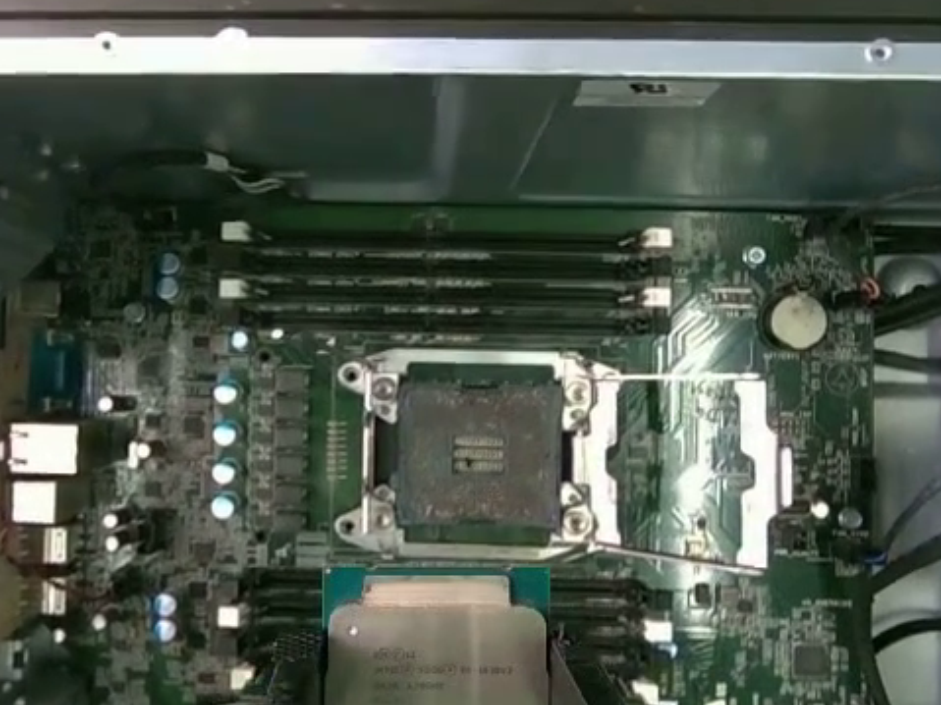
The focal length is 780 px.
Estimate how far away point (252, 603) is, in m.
0.28
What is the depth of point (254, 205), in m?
0.29
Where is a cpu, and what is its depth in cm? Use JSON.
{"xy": [433, 704], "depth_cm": 15.0}
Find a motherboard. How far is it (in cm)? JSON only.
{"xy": [179, 527], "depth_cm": 28.8}
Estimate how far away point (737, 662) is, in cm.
28.0
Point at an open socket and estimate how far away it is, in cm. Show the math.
Location: (476, 450)
Opposite edges: (561, 556), (568, 354)
Size in the image = √((568 − 561)² + (556 − 354)²) = 202 px
Real size ≈ 7.3 cm
Distance = focal length × real size / size in the image = 780 × 7.3 / 202 = 28.2 cm
